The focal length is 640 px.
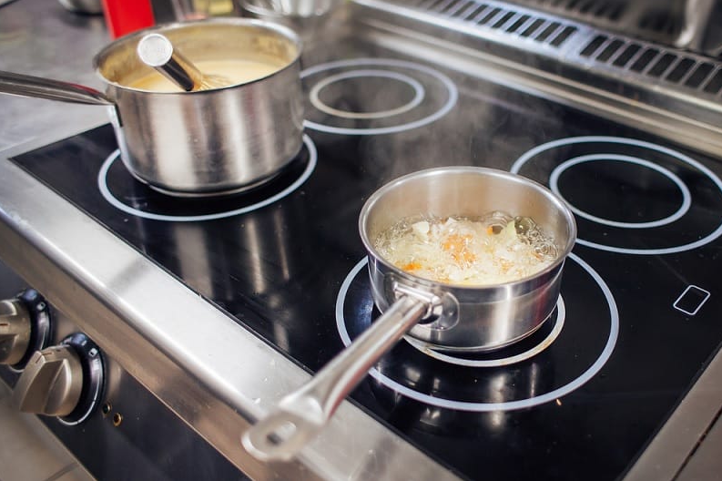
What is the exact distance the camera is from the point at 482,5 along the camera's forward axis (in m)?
1.08

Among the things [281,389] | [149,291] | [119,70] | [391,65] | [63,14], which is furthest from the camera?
[63,14]

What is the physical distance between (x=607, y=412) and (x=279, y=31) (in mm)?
592

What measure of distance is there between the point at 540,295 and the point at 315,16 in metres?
0.76

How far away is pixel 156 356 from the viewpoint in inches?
21.8

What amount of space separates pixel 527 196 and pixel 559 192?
0.54 feet

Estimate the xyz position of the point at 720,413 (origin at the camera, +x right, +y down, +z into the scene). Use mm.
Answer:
(269, 129, 480)

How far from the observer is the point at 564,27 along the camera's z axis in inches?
39.5

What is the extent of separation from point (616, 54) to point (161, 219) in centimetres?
67

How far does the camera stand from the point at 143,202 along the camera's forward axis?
74 centimetres

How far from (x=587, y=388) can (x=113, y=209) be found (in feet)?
1.74

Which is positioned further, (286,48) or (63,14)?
(63,14)

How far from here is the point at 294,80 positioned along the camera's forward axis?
0.72 m

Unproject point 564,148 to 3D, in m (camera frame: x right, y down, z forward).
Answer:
(0.26, -0.12, 0.82)

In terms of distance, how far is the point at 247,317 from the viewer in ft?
1.88

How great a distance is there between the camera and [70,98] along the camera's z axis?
2.24 ft

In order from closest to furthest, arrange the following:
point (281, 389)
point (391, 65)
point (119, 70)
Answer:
point (281, 389)
point (119, 70)
point (391, 65)

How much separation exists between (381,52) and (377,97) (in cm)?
16

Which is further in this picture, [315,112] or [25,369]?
[315,112]

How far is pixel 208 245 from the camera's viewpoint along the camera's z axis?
0.67m

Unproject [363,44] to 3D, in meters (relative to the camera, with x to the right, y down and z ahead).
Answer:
(0.00, -0.34, 1.12)

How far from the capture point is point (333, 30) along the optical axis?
1139 millimetres
